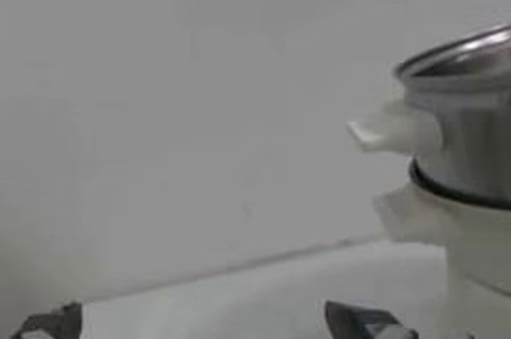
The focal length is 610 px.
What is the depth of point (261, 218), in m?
0.743
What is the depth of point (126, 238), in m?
0.772
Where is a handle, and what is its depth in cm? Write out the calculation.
Pixel: (403, 129)
Edge pixels: (349, 128), (439, 128)
Size in the image = 439 - 349 = 90 px
Actual size ~ 5.5 cm
Distance = focal length * actual size / size in the image = 610 * 5.5 / 90 = 37.3 cm
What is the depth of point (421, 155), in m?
0.370
